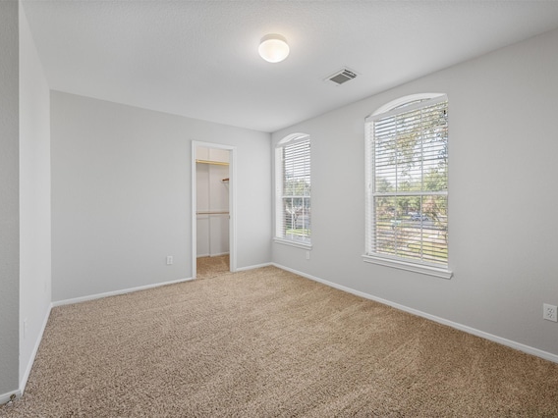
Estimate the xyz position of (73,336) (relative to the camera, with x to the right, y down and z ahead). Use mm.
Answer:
(-1885, 1166, 2414)

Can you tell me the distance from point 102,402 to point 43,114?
270 centimetres

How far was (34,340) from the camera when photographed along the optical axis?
83.8 inches

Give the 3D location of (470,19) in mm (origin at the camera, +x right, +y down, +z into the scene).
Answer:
(1370, -1362, 1911)

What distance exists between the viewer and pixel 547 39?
6.73 feet

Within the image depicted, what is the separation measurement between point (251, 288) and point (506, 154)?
3.17 meters

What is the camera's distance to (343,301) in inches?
128

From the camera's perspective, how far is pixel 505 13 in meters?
1.86

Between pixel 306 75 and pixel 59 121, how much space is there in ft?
9.55

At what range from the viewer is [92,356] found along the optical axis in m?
2.10

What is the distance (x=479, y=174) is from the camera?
2.42m

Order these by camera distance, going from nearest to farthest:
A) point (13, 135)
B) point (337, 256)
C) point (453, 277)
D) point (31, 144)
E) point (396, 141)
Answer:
point (13, 135)
point (31, 144)
point (453, 277)
point (396, 141)
point (337, 256)

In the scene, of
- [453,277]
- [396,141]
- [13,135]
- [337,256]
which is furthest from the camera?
[337,256]

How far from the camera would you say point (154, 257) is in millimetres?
3795

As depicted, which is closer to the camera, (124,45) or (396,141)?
(124,45)

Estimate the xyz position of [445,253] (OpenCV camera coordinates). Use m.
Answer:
(1.68, 0.45, 2.68)

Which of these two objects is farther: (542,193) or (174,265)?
(174,265)

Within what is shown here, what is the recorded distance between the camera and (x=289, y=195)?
15.7ft

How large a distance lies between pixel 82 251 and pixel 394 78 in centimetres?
413

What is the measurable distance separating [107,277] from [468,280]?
4.10 metres

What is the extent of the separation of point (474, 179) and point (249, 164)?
3330 mm

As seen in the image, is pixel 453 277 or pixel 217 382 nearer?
pixel 217 382

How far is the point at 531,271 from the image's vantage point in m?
2.14
